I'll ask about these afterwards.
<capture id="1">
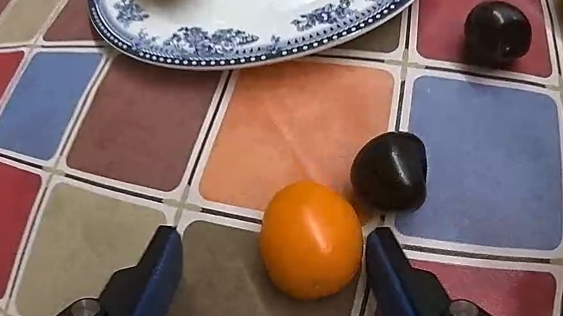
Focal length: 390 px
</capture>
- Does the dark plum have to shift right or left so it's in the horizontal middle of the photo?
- left
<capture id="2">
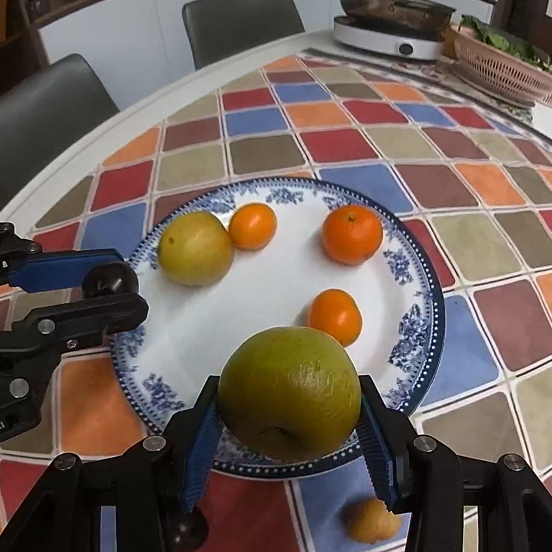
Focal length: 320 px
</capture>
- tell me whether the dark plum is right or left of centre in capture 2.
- left
